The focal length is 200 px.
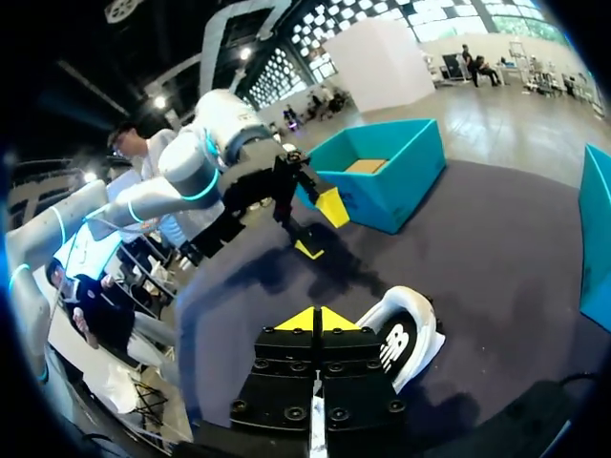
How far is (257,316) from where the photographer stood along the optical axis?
1.325 ft

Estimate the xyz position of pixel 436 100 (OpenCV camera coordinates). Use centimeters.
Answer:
(292.0, -332.8, 352.5)

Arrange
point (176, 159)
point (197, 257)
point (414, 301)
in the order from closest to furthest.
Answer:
point (414, 301)
point (176, 159)
point (197, 257)

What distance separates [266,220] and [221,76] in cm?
765.4

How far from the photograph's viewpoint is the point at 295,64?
5.100 m

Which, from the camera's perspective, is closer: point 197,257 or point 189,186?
point 189,186

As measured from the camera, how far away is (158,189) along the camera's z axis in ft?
0.974

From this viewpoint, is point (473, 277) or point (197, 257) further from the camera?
point (197, 257)

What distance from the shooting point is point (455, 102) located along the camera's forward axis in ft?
9.782

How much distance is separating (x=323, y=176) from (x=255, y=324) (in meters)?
0.356

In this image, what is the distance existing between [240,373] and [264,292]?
201mm

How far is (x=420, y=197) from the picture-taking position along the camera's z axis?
0.408 metres

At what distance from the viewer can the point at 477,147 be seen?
1.654 m

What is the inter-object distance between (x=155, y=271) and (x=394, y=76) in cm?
684.5

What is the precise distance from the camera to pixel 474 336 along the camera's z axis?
0.588 ft

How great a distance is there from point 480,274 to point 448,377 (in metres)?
0.161

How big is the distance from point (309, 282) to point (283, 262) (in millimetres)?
121

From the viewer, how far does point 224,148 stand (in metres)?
0.260

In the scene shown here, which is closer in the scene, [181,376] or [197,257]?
[181,376]

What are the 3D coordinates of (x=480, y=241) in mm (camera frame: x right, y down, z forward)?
(280, 13, 266)

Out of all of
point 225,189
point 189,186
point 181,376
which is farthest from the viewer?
point 181,376

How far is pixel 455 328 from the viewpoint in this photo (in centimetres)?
20.4

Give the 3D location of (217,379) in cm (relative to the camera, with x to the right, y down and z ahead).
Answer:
(-22.1, 31.3, 31.0)
